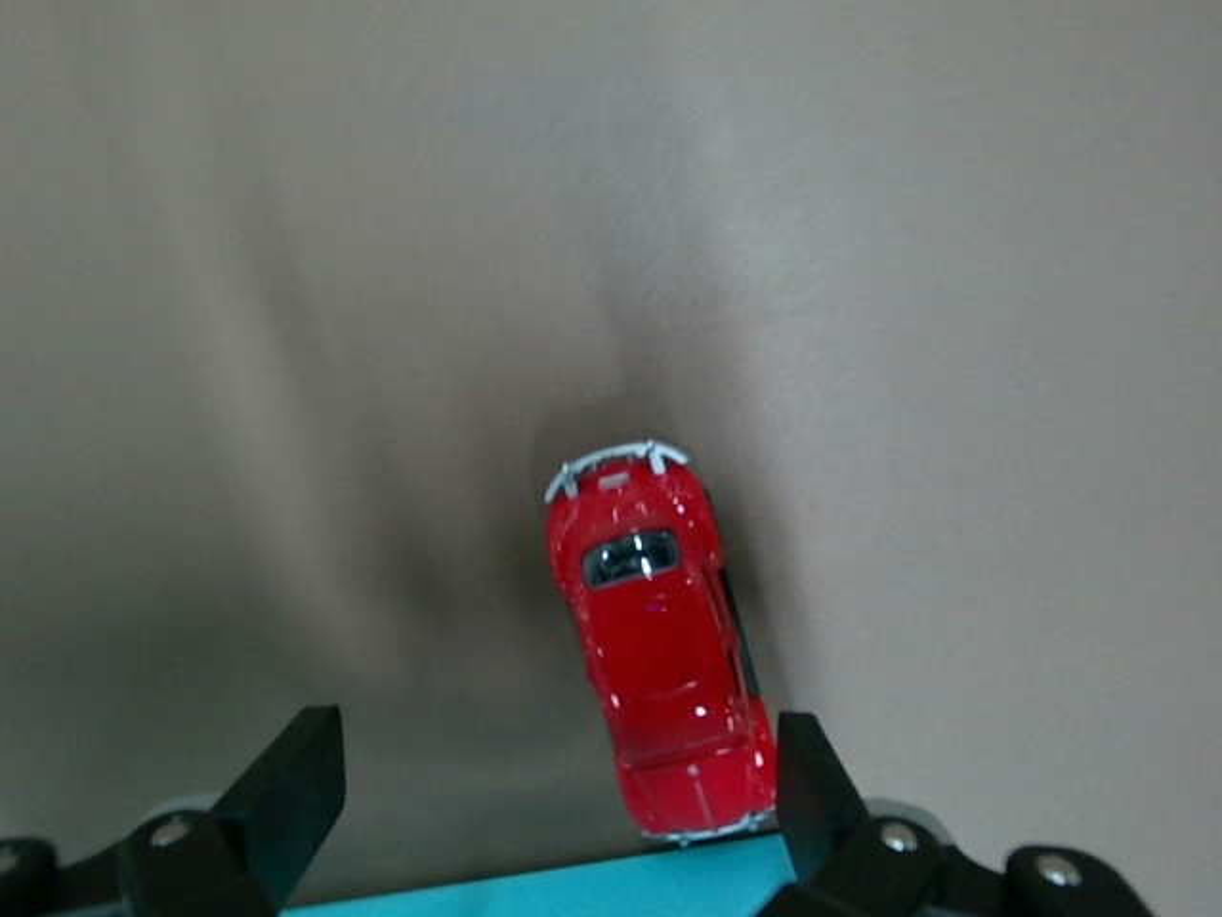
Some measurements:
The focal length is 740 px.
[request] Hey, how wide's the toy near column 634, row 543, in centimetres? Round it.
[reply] approximately 4 cm
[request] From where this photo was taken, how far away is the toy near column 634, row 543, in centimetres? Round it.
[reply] approximately 18 cm
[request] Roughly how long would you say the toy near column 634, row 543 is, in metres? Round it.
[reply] approximately 0.10 m
